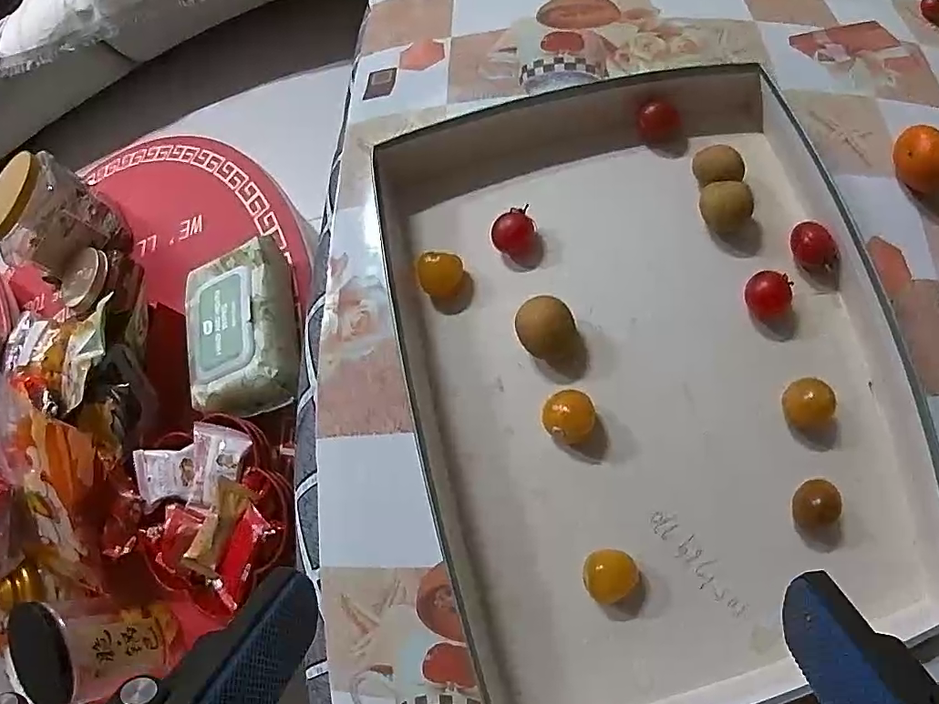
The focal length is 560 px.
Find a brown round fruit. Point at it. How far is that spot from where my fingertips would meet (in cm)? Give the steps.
Where the fingertips would meet: at (546, 556), depth ≈ 13.1 cm
Brown round fruit: at (543, 321), depth ≈ 23.5 cm
Ahead = object depth - fingertip depth = 23.5 - 13.1 = 10.4 cm
Right of the fingertips ≈ -0.1 cm
Down from the fingertips ≈ -7.3 cm
Distance = √(ahead² + right² + down²) = √(10.4² + (-0.1)² + (-7.3)²) = 12.7 cm
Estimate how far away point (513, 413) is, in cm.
25.0
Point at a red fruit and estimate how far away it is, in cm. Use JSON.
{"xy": [767, 291], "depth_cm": 23.3}
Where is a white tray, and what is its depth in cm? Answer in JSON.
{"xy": [701, 464], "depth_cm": 23.8}
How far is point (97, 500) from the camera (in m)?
0.383
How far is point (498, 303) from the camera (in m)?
0.261
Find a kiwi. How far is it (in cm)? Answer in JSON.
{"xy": [726, 201], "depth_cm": 24.0}
